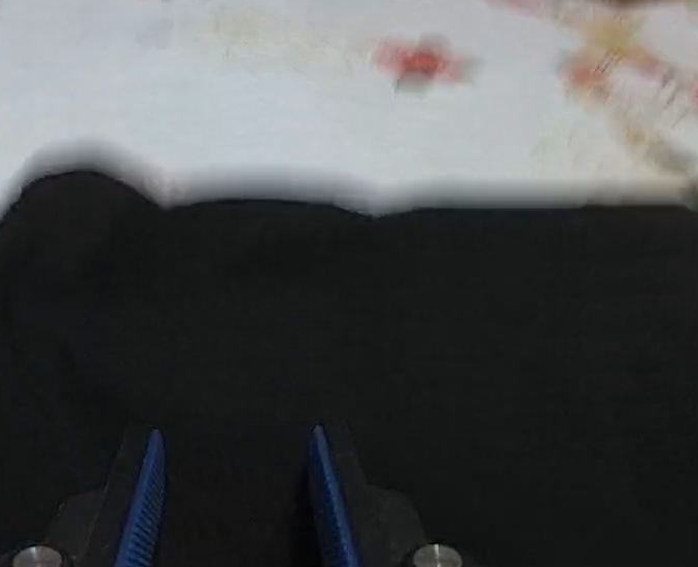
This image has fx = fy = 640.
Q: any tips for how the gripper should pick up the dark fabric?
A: pinch it gently at an edge and lift slowly so it doesn't bunch up or slip.
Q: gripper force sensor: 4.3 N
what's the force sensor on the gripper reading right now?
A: 4.3 N
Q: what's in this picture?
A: a gripper with two blue-lined fingers is over a big piece of black fabric lying on a white surface with a blurry reddish and yellowish pattern.
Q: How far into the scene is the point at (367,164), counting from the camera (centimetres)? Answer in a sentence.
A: That's 41.6 cm.
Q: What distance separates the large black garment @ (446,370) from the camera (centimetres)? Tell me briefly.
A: Close to 16.7 cm.
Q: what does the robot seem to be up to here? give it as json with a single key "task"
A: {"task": "handling a piece of cloth, maybe to fold or straighten it"}
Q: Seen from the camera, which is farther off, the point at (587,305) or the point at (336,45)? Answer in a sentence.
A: The point at (336,45) is the more distant one.
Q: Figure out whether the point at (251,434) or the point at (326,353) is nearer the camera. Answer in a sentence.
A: Pretty sure it's the point at (251,434).
